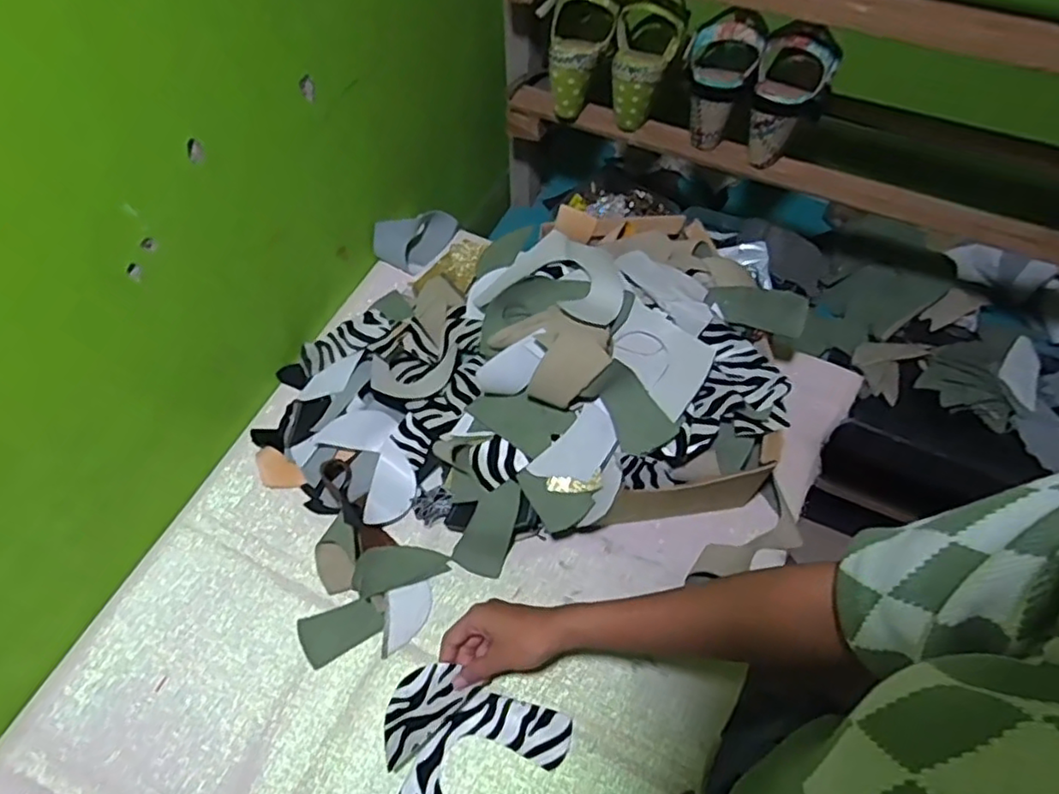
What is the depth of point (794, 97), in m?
0.711
